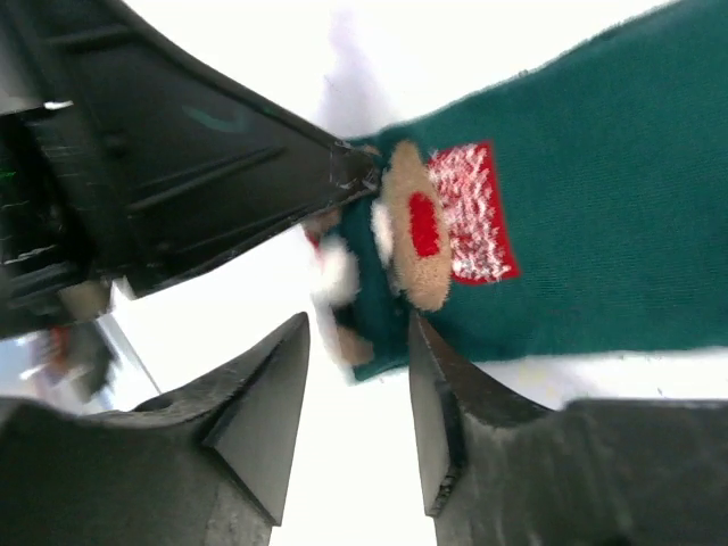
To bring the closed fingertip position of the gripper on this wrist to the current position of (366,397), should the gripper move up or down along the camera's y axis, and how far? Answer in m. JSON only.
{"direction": "down", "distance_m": 0.036}

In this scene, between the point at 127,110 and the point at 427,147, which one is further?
the point at 427,147

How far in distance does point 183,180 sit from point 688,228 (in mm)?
126

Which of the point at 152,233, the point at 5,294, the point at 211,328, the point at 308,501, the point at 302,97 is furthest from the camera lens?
the point at 211,328

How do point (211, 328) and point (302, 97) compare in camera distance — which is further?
point (211, 328)

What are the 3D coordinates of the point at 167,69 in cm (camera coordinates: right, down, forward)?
(-5.2, -5.1, 11.2)

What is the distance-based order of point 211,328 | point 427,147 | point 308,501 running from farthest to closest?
1. point 211,328
2. point 308,501
3. point 427,147

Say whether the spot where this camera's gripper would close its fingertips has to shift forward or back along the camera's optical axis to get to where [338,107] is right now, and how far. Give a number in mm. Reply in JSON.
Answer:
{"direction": "forward", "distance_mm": 24}

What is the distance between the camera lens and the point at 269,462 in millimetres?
98

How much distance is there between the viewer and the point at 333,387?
20.5 centimetres

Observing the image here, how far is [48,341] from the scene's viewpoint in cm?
44.4

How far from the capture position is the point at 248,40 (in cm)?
19.8

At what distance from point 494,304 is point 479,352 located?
0.061 feet

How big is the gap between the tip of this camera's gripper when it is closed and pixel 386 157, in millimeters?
58

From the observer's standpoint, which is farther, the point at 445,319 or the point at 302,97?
the point at 302,97

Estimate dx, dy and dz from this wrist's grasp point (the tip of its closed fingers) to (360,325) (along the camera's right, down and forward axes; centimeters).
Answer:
(0.1, 0.1, 0.5)

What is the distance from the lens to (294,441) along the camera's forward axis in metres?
0.126

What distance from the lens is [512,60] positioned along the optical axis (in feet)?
0.426

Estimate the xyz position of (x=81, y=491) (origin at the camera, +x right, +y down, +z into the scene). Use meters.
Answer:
(-0.028, 0.021, 0.042)

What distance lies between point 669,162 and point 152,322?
310mm

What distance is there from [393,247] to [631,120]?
0.260 feet

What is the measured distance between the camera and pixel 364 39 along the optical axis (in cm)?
16.0

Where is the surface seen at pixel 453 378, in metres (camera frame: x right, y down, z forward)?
(0.016, 0.022, 0.092)

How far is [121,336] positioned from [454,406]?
0.347 metres

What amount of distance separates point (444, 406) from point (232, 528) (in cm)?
4.3

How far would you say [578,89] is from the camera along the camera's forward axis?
111 millimetres

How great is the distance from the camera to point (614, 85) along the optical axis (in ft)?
0.346
